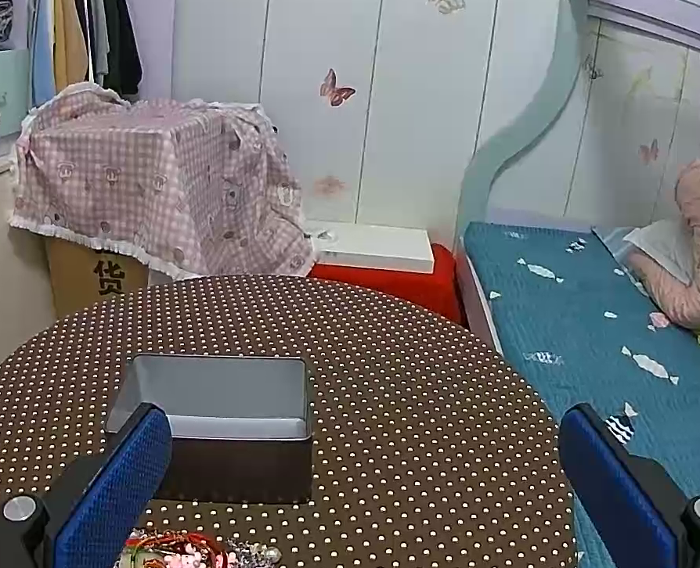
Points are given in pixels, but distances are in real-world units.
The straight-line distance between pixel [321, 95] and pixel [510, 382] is 54.8 inches.
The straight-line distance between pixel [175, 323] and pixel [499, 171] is 56.0 inches.
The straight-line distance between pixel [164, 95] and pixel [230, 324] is 53.6 inches.
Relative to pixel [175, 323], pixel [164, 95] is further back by 40.6 inches.
